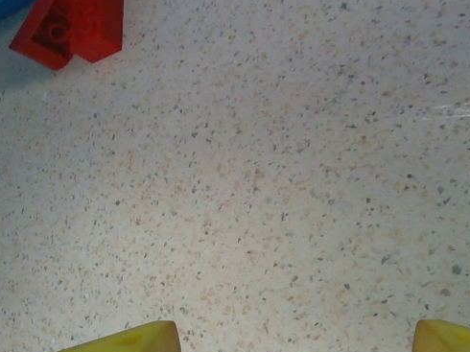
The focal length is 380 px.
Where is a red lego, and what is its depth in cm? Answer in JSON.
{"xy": [79, 22], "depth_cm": 26.5}
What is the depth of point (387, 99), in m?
0.177
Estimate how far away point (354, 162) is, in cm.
17.9
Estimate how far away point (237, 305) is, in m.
0.192
